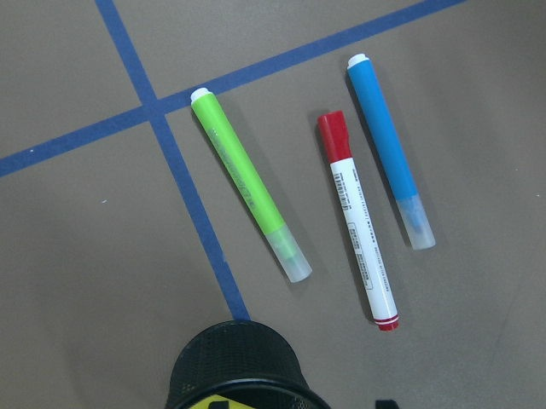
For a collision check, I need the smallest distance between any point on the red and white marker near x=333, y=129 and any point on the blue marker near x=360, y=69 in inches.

0.6

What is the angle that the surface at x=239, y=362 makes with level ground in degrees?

88

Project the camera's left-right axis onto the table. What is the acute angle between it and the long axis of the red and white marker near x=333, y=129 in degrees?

74

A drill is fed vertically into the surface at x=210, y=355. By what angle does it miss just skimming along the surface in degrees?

0

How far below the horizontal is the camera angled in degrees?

82

